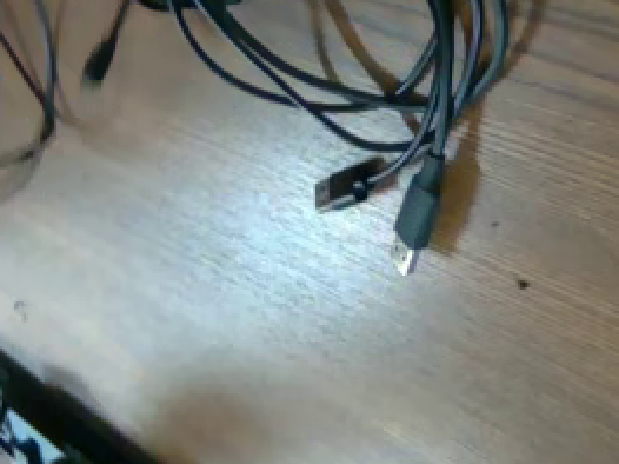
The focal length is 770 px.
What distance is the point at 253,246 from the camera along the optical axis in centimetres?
37.2

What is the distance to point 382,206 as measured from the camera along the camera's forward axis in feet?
0.996

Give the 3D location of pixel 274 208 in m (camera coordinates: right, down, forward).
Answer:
(-0.014, -0.010, 0.353)

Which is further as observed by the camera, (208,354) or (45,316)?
(45,316)

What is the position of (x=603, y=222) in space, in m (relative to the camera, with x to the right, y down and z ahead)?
(0.095, -0.003, 0.234)

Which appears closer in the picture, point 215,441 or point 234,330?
point 234,330

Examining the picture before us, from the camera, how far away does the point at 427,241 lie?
0.943 ft

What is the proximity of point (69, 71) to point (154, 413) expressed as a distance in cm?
21.2

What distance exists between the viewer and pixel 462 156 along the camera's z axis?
0.267 m

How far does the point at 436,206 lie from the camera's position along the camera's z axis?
27.9 centimetres

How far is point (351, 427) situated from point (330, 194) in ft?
0.396

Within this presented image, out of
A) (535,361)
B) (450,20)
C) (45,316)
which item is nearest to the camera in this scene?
(450,20)

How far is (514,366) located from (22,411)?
0.434 m

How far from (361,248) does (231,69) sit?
3.81 inches

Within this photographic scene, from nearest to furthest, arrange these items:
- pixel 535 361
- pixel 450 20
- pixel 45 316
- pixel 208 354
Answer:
pixel 450 20
pixel 535 361
pixel 208 354
pixel 45 316

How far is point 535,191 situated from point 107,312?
328 mm

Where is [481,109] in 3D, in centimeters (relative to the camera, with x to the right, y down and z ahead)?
(5.9, -4.2, 25.5)

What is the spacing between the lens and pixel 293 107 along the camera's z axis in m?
0.323

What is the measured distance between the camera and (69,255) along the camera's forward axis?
0.513 m

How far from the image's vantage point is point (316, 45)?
0.302m

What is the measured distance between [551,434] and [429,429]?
2.49 inches

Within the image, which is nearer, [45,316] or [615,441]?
[615,441]

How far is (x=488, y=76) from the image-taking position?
9.70 inches
